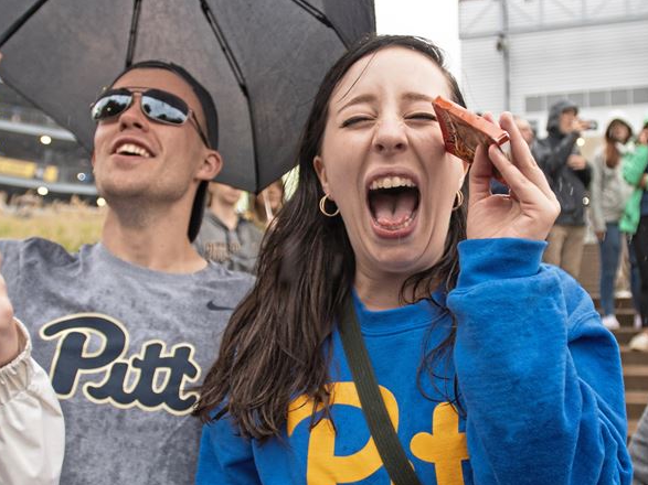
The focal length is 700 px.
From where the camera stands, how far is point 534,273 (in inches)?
52.3

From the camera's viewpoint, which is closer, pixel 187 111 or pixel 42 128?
pixel 187 111

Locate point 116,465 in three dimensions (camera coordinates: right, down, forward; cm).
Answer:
(-55, 60, 181)

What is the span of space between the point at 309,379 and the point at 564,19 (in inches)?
1164

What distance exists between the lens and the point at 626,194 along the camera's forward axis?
8.16 meters

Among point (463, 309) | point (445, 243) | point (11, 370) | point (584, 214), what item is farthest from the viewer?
point (584, 214)

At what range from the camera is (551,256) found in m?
7.46

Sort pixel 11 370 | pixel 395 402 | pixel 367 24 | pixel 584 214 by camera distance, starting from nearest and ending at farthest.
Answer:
pixel 11 370 < pixel 395 402 < pixel 367 24 < pixel 584 214

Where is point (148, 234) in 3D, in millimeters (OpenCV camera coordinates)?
(-560, -23, 2227)

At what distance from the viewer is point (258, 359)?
167cm

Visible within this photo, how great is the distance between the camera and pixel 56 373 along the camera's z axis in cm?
189

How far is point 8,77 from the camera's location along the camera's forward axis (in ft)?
8.26

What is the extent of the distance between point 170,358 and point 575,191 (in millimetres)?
6205

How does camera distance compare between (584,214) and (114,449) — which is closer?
(114,449)

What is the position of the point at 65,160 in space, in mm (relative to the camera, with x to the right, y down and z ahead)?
(-4997, -1566, 13595)

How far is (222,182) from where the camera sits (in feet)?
9.18

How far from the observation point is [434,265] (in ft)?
5.74

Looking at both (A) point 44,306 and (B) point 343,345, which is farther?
(A) point 44,306

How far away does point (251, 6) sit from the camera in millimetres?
2473

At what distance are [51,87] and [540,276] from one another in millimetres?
2018

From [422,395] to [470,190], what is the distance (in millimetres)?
456

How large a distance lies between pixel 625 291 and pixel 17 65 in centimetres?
907

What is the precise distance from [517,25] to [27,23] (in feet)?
93.2
